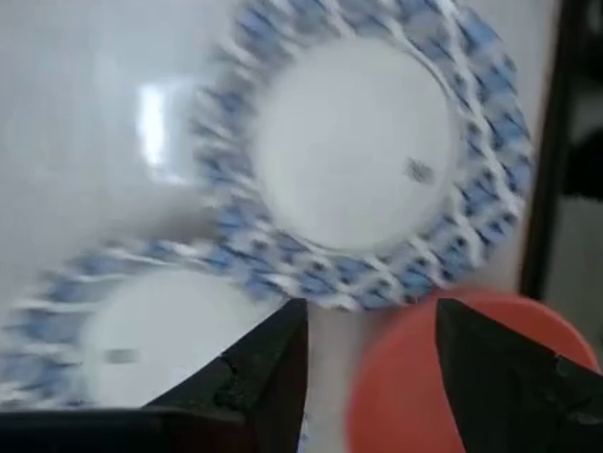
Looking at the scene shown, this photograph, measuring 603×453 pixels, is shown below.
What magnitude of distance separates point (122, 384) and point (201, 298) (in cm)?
8.1

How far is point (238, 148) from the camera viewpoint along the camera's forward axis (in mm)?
284

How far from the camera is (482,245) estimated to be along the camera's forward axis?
0.280 m

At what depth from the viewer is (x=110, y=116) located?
0.280 metres

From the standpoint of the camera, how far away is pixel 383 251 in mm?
286

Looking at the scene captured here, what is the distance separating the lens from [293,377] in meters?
0.081

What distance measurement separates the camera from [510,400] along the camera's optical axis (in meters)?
0.068

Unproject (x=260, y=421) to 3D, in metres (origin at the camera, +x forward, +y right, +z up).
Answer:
(0.061, -0.005, -0.026)

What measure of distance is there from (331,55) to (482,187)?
123 millimetres

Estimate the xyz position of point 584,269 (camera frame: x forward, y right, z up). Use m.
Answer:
(0.302, 0.196, -0.030)

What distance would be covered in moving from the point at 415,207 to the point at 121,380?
22.5 centimetres

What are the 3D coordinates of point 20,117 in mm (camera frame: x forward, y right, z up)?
(281, -166, 64)

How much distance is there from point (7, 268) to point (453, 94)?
298mm

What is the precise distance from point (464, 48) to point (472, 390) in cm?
23.6

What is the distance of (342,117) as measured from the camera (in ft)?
0.914

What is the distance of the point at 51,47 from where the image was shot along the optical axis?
0.274m

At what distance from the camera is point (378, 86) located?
275mm

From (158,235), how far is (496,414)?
25.4 centimetres
